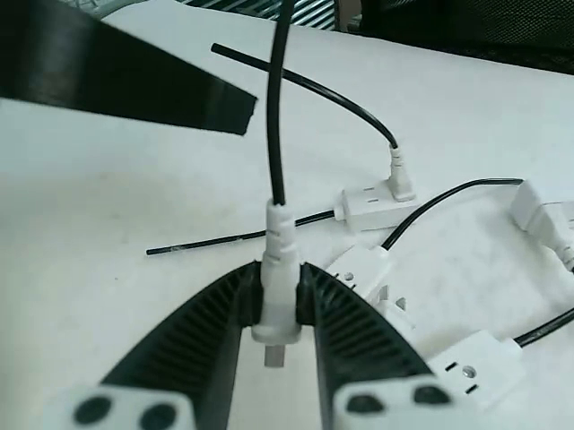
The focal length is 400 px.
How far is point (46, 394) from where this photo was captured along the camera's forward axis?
0.209 metres

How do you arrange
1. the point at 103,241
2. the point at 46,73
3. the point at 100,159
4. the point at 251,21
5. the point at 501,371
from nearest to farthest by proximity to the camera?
1. the point at 46,73
2. the point at 501,371
3. the point at 103,241
4. the point at 100,159
5. the point at 251,21

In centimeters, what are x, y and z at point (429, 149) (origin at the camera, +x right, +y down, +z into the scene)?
(10.8, -5.3, 32.4)

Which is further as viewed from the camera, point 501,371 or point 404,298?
point 404,298

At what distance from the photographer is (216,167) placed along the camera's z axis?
1.072ft

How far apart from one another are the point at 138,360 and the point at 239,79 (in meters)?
0.385

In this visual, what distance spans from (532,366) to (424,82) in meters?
0.284

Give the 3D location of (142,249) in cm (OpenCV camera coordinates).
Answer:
(-10.2, 2.3, 27.2)

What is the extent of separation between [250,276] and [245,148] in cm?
23.3

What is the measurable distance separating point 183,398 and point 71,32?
68mm

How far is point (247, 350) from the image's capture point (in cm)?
21.8

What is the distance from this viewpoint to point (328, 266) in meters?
0.251

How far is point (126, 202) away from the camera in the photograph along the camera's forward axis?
1.002 ft

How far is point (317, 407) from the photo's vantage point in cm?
19.5

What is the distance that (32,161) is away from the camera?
0.352 m

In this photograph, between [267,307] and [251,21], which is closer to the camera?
[267,307]

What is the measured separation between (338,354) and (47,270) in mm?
246

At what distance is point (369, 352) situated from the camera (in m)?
0.091

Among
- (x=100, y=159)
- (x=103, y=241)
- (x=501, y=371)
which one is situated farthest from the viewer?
(x=100, y=159)

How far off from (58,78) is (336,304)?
0.082 metres

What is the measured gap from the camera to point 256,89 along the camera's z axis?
0.411 meters

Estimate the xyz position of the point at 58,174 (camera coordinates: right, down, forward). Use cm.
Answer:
(-19.5, -3.4, 33.6)
